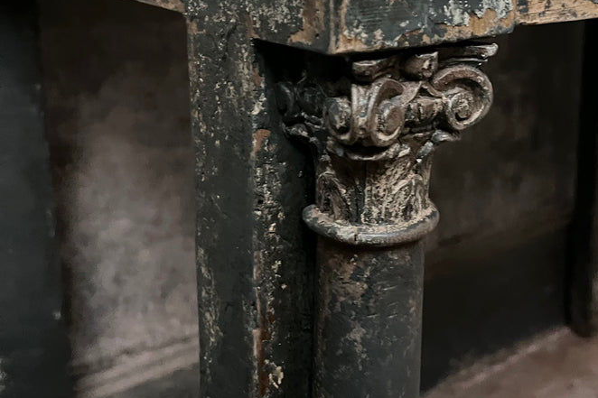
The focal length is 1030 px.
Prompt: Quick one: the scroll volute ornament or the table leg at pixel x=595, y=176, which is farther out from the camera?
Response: The table leg is further.

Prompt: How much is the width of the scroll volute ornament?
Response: Around 0.091 m across.

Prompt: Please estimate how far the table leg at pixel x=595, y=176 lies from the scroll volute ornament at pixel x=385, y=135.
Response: That's roughly 0.764 m.

